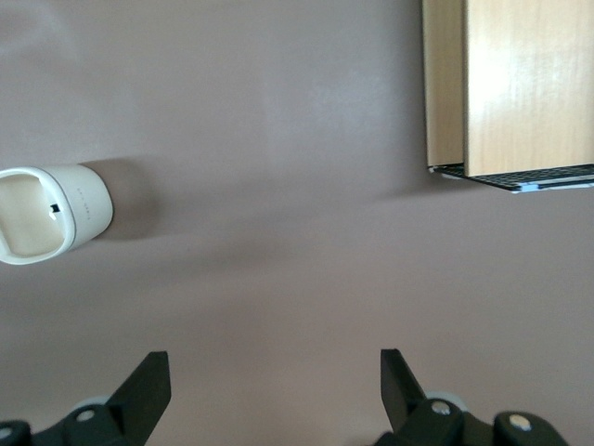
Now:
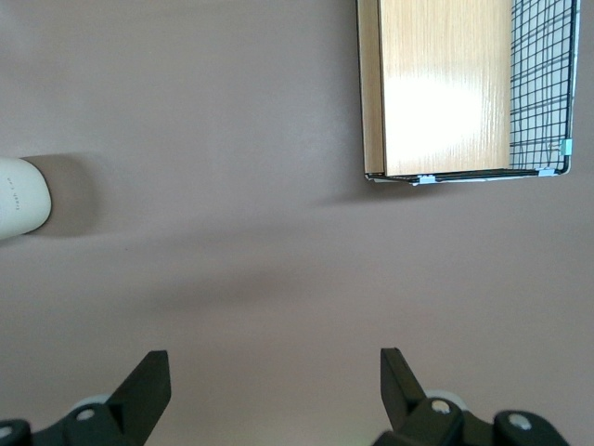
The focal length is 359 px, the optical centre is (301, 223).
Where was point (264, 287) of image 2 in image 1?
[325, 282]
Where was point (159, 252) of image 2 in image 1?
[221, 251]
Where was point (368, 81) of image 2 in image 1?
[434, 70]
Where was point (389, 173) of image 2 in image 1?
[471, 173]
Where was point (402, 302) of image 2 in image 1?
[462, 291]
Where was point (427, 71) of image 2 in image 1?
[515, 65]
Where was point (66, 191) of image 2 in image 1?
[126, 195]
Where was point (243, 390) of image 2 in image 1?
[306, 379]
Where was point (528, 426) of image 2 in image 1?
on the gripper
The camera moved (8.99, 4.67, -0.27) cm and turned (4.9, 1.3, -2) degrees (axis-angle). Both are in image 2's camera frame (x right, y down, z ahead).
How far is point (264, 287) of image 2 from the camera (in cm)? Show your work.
In image 1: (325, 282)
Lens distortion: small
With the camera's turn undone = (325, 282) rotated by (-4.9, -1.3, 2) degrees = (315, 315)
Parallax in x = 315 − 264 = 51 px
Pixels from centre = 315 − 301 = 14 px
Depth = (focal length × move right − pixels from centre × move ahead) ÷ parallax = (359 × 8.99 − 14 × (-0.27)) ÷ 51 = (3227.41 − (-3.78)) ÷ 51 = 3231.19 ÷ 51 = 63.4 cm
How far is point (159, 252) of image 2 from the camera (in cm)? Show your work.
In image 1: (221, 251)
Lens distortion: small
With the camera's turn undone = (221, 251) rotated by (-4.9, -1.3, 2) degrees = (210, 279)
Parallax in x = 210 − 159 = 51 px
Pixels from centre = 210 − 301 = -91 px
Depth = (focal length × move right − pixels from centre × move ahead) ÷ parallax = (359 × 8.99 − (-91) × (-0.27)) ÷ 51 = (3227.41 − 24.57) ÷ 51 = 3202.84 ÷ 51 = 62.8 cm
